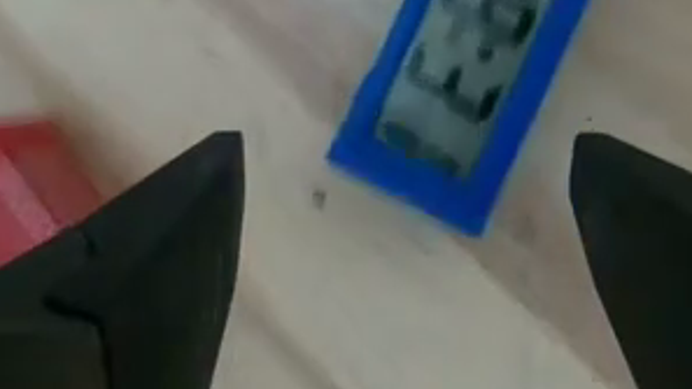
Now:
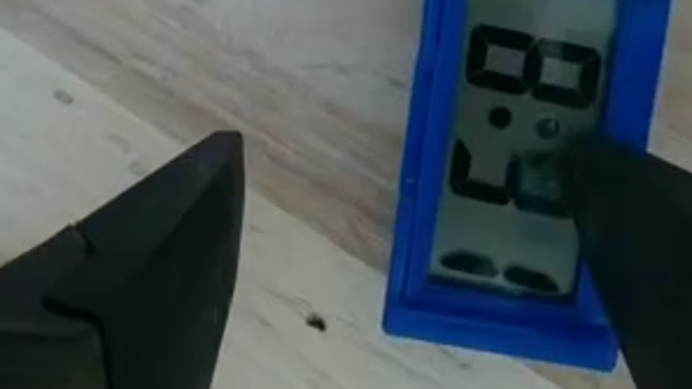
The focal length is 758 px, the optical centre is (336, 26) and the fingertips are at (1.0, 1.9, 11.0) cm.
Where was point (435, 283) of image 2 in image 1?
[372, 142]
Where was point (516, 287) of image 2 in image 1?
[429, 158]
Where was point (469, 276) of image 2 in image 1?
[398, 142]
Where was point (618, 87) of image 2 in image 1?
[543, 37]
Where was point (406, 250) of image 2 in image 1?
[358, 115]
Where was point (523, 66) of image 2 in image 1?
[479, 6]
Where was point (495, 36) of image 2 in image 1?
out of view
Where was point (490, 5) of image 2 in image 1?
out of view
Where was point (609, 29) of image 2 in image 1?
out of view
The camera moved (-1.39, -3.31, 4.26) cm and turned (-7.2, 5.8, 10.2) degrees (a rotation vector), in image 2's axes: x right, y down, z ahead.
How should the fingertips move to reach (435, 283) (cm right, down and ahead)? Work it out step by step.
In image 1: (372, 142)
Lens distortion: small
Corrected for the turn = (372, 142) rotated by (7.2, -5.8, -10.2) degrees = (307, 45)
Shift in y = 45 − 283 = -238 px
Pixels from centre = 45 − 26 = 19 px
Depth = (focal length × move down − pixels from centre × move ahead) ÷ shift = (758 × (-3.31) − 19 × 4.26) ÷ (-238) = (-2508.98 − 80.94) ÷ (-238) = -2589.92 ÷ (-238) = 10.9 cm
Right of the camera = (x − centre x) × depth ÷ focal length = (435 − 336) × 10.9 ÷ 758 = 1.4 cm
Down from the camera = (y − centre y) × depth ÷ focal length = (283 − 26) × 10.9 ÷ 758 = 3.7 cm
Offset = (right, down, depth) − fingertips = (1.4, 3.7, 10.9) − (1.0, 1.9, 11.0) = (0.4, 1.8, -0.1) cm
Between the fingers? maybe
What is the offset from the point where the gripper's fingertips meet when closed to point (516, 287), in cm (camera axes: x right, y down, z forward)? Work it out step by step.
In image 1: (429, 158)
Lens distortion: small
Corrected for the turn = (429, 158) rotated by (7.2, -5.8, -10.2) degrees = (364, 50)
Shift in y = 50 − 287 = -237 px
Pixels from centre = 50 − 26 = 24 px
Depth = (focal length × move down − pixels from centre × move ahead) ÷ shift = (758 × (-3.31) − 24 × 4.26) ÷ (-237) = (-2508.98 − 102.24) ÷ (-237) = -2611.22 ÷ (-237) = 11.0 cm
Right of the camera = (x − centre x) × depth ÷ focal length = (516 − 336) × 11.0 ÷ 758 = 2.6 cm
Down from the camera = (y − centre y) × depth ÷ focal length = (287 − 26) × 11.0 ÷ 758 = 3.8 cm
Offset = (right, down, depth) − fingertips = (2.6, 3.8, 11.0) − (1.0, 1.9, 11.0) = (1.6, 1.9, 0.0) cm
Between the fingers? no
